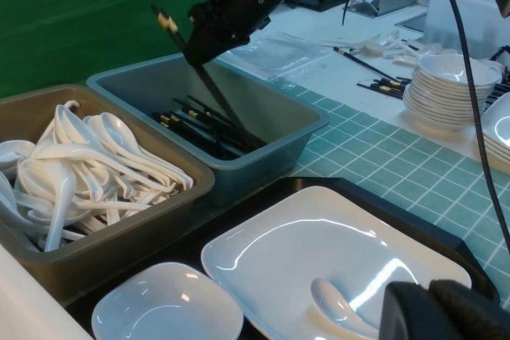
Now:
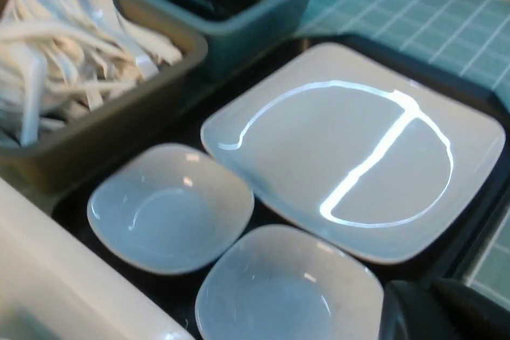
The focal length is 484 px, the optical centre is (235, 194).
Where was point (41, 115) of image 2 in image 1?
[64, 226]
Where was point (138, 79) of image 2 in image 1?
[152, 201]
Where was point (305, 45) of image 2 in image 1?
[299, 185]
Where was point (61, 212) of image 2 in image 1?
hidden
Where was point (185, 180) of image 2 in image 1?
[183, 296]
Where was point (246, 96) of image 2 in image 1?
[244, 224]
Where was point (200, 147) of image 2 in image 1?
[199, 267]
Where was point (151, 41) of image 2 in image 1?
[167, 170]
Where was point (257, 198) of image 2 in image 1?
[246, 319]
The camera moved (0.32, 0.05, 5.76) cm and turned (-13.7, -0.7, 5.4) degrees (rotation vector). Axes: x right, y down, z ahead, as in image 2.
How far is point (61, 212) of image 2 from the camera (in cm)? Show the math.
Same point in image 1: hidden, so can't triangulate
Estimated depth ≈ 41.9 cm
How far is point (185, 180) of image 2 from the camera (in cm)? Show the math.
Same point in image 1: (183, 296)
Lens distortion: small
With the camera's turn undone = (183, 296) rotated by (13.7, 0.7, -5.4) degrees = (194, 183)
Parallax in x = 194 - 185 = 9 px, too small to triangulate
Estimated depth ≈ 44.1 cm
